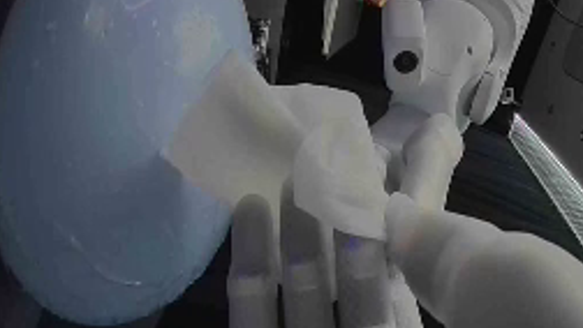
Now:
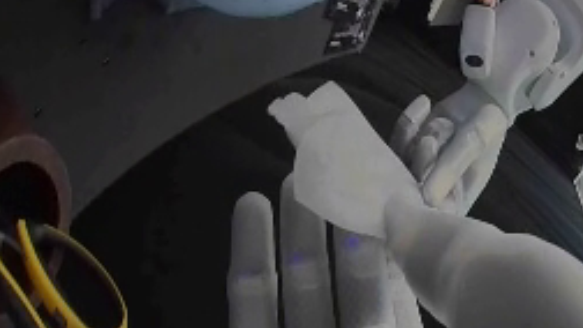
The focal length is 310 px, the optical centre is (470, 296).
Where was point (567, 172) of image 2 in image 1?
[500, 130]
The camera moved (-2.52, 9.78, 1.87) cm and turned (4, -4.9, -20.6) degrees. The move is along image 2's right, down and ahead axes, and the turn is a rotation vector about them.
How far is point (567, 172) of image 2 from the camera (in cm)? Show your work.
Match in image 1: (500, 130)
Lens distortion: too large to triangulate
Estimated depth ~ 283.3 cm
